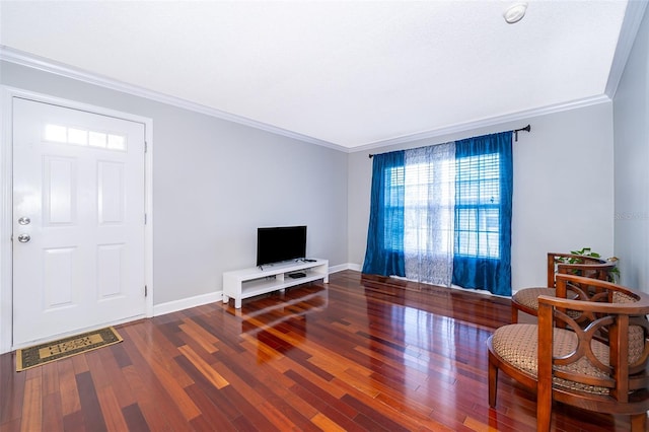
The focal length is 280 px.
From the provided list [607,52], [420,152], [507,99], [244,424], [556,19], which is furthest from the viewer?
[420,152]

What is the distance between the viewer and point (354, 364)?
2146mm

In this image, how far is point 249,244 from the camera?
157 inches

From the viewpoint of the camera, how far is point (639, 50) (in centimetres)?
191

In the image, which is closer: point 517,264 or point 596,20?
point 596,20

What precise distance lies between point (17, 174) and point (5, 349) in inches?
57.0

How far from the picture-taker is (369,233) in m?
5.20

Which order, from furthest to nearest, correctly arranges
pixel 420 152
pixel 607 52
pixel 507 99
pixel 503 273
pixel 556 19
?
pixel 420 152 > pixel 503 273 > pixel 507 99 > pixel 607 52 > pixel 556 19

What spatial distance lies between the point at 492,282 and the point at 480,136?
6.85 ft

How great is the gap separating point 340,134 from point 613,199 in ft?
11.6

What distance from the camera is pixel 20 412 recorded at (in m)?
1.62

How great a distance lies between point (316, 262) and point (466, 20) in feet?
11.6

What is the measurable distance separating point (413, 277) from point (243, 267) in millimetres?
2791

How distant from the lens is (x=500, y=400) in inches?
68.8

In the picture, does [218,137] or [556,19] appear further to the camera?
[218,137]

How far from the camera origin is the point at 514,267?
376cm

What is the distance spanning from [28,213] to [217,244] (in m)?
1.74

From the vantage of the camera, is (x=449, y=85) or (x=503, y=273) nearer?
(x=449, y=85)

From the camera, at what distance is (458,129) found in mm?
4164

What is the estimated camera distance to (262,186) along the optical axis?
13.6 feet

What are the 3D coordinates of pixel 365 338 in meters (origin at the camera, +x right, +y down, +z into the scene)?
(0.39, 1.16, 2.61)

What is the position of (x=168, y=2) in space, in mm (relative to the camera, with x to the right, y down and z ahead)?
(-965, -1323, 1707)

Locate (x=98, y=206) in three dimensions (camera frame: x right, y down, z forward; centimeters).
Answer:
(-226, -10, 276)
